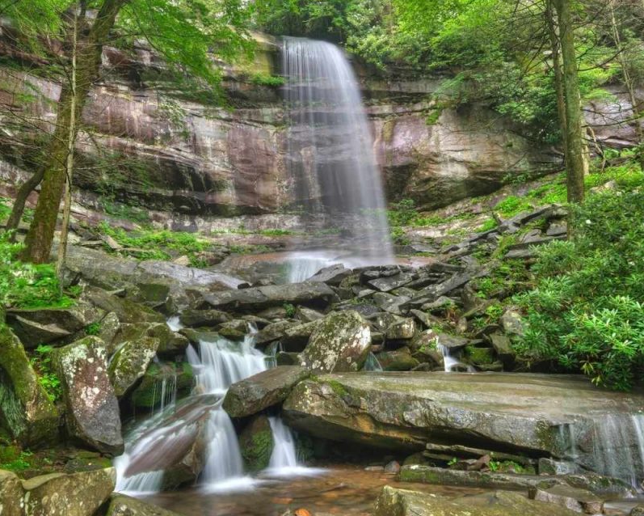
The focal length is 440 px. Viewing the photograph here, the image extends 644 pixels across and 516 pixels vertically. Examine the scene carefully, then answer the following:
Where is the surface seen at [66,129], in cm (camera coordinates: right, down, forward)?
(-485, -245, 832)

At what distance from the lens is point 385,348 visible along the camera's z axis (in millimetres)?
8400

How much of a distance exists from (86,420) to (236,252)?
544 inches

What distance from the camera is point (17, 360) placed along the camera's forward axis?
17.5ft

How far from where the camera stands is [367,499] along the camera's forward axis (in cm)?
463

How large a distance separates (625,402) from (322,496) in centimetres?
371

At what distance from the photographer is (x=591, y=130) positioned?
15.8 meters

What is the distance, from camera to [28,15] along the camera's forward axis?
8.09 meters

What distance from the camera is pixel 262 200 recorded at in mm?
23075

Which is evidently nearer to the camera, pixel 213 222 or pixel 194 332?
pixel 194 332

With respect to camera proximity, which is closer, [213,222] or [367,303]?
[367,303]

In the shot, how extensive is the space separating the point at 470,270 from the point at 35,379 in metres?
9.38

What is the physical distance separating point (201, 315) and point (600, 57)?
20.1 metres

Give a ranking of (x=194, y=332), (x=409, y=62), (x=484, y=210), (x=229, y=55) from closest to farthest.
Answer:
(x=194, y=332) < (x=229, y=55) < (x=484, y=210) < (x=409, y=62)

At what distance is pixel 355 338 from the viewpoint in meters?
7.44

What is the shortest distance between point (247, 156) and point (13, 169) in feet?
34.0

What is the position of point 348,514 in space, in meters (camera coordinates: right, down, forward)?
(0.26, 2.50, 4.27)

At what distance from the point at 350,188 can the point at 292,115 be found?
17.8ft

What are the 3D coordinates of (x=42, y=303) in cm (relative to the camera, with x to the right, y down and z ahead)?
(-451, 74, 706)

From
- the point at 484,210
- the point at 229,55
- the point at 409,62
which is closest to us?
the point at 229,55

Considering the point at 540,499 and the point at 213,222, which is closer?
the point at 540,499

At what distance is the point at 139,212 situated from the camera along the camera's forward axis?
804 inches

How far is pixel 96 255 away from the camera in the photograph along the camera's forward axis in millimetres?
13368
